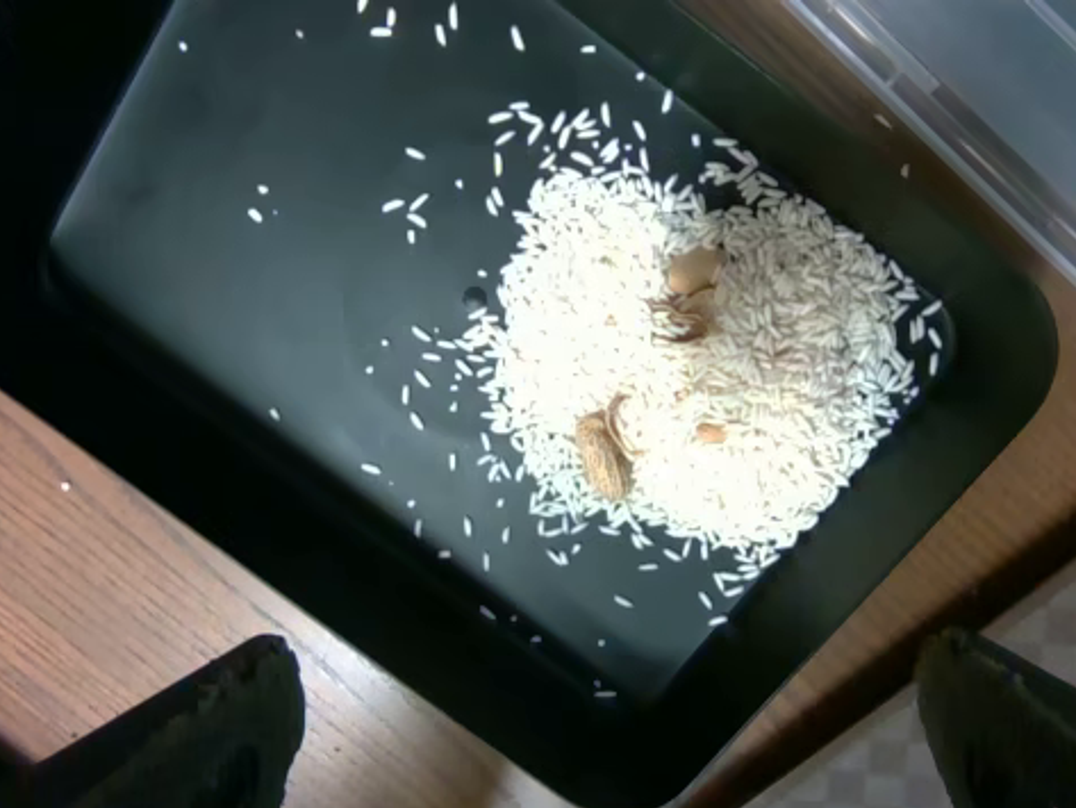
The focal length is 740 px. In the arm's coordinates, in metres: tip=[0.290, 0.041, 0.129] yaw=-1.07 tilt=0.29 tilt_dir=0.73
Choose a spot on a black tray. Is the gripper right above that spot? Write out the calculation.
Black tray: at (160, 317)
Going straight down, the gripper lands at: (630, 446)
Offset right in the picture ≈ -0.154 m
Offset up in the picture ≈ 0.037 m
Picture right, in the arm's axes = (cos(yaw), sin(yaw)) = (cos(-1.07), sin(-1.07)) = (0.480, -0.877)
Picture up, in the arm's axes = (-sin(yaw), cos(yaw)) = (0.877, 0.480)
Move = offset right × picture right + offset up × picture up = -0.154 × (0.480, -0.877) + 0.037 × (0.877, 0.480) = (-0.041, 0.153) m
Target = tip + move = (0.290, 0.041) + (-0.041, 0.153) = (0.249, 0.194) m
Length of the move = √((-0.041)² + 0.153²) = 0.158 m
Lined up (within 0.02 m)? 0.158 ≥ 0.02, so no
